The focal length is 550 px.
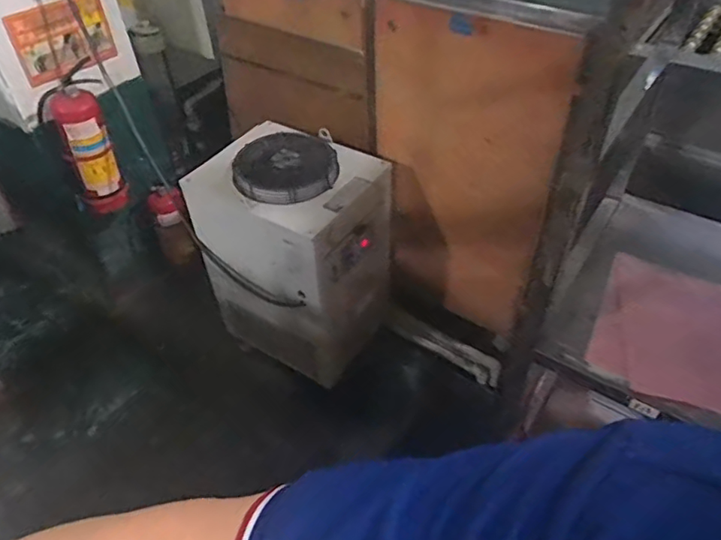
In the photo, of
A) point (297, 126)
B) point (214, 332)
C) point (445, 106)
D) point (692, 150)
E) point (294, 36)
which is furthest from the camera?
point (214, 332)

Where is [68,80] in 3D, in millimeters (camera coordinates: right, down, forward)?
(-783, -509, 1476)

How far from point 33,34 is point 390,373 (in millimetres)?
1391

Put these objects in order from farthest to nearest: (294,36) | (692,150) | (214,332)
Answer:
(214,332) → (294,36) → (692,150)

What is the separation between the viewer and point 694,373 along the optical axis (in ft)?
2.775

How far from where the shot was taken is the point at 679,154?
3.557 ft

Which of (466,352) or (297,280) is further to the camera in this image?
(466,352)

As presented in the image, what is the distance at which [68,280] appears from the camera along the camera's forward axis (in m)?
2.093

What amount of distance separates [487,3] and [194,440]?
59.52 inches

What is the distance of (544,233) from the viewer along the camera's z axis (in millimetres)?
1444

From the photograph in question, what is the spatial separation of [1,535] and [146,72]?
1571 millimetres

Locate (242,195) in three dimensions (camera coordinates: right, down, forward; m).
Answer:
(-0.288, -0.183, 1.348)

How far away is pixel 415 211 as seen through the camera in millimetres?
1547

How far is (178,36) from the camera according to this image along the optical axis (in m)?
1.875

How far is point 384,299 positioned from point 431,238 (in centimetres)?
24.1

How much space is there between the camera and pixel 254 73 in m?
1.627

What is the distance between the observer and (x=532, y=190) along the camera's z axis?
53.93 inches

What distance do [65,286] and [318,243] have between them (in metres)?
1.304

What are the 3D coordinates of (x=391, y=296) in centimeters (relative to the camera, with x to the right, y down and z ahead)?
(9.6, 8.2, 168.9)

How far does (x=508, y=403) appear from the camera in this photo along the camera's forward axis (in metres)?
1.234

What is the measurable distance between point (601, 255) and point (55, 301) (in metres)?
2.002

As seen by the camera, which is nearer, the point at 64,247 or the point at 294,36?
the point at 294,36
